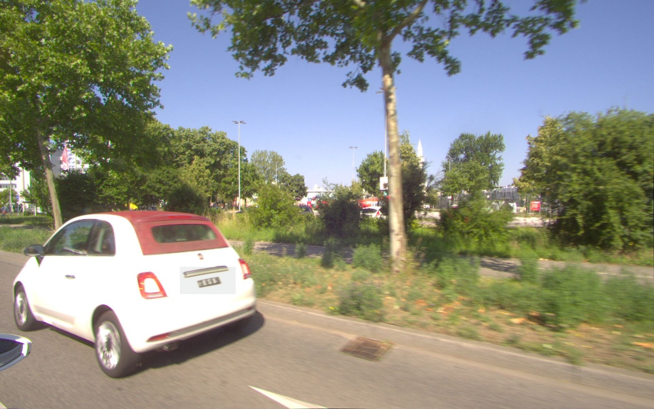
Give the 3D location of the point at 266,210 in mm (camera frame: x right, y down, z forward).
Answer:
(-3221, -35, 17773)

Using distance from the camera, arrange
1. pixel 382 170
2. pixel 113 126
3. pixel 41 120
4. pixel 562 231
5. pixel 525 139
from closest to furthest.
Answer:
pixel 562 231, pixel 113 126, pixel 41 120, pixel 525 139, pixel 382 170

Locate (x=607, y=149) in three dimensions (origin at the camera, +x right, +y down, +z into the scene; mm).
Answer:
(7713, -1611, 9212)

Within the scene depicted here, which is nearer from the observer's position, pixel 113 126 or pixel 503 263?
pixel 503 263

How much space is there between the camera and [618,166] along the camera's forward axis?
9.18m

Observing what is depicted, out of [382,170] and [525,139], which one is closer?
[525,139]

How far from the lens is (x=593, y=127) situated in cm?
954

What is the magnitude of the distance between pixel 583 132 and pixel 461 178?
4590 cm

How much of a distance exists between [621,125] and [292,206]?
1414cm

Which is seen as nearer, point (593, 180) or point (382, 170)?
point (593, 180)

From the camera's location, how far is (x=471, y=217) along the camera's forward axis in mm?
11553

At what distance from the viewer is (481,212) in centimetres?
1154

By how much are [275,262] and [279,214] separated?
9.31m

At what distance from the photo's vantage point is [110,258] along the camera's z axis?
3256 millimetres

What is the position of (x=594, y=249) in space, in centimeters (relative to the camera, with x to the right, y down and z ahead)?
(778, 109, 976)

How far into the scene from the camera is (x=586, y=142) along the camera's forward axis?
29.2 ft

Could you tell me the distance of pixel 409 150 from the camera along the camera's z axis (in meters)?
21.5

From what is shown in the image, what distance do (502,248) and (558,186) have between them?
2572mm

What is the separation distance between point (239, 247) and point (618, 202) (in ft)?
33.3

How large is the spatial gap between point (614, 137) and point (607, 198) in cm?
156

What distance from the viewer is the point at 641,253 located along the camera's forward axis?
8741 mm

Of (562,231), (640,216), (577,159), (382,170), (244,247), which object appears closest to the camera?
(244,247)

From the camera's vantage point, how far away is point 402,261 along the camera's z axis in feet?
19.7
